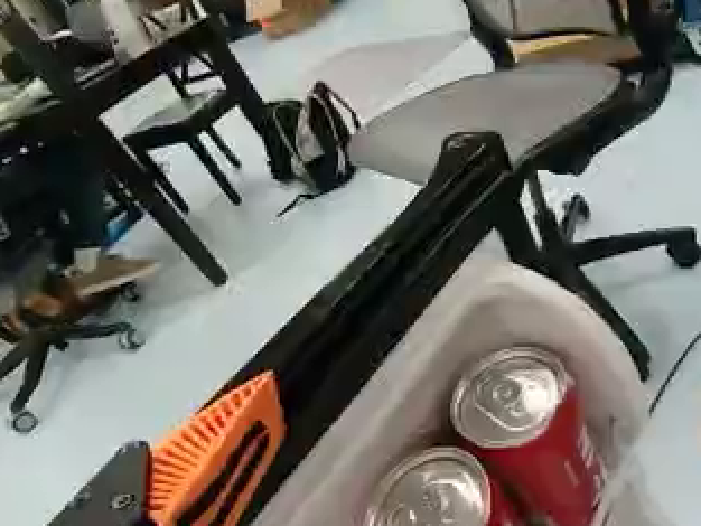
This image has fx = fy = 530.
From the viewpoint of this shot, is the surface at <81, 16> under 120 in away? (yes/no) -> Yes
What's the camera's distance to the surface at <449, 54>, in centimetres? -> Approximately 337.5 cm.
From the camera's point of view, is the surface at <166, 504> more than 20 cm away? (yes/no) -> No
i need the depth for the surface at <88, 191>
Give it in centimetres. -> The depth is 227.7 cm.
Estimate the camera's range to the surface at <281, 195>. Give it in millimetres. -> About 2697 mm.
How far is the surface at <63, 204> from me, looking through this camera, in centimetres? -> Approximately 225.4 cm.
